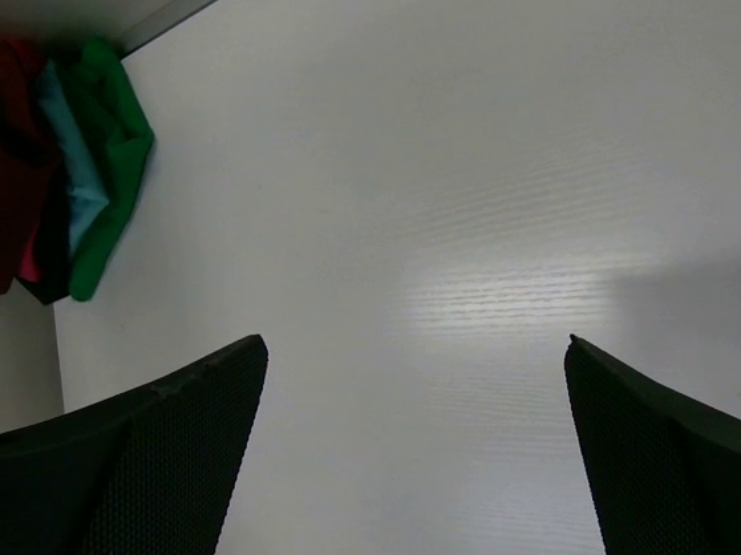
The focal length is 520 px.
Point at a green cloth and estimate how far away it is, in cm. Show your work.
Pixel: (96, 84)
Edge pixels: (102, 40), (113, 248)
Apparent size = √((113 - 102)² + (248 - 40)²) = 208 px
Physical size ≈ 21.9 cm
Depth = focal length · physical size / apparent size = 520 · 21.9 / 208 = 54.8 cm
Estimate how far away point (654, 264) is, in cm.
28.8
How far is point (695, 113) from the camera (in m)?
0.274
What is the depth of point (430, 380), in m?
0.366
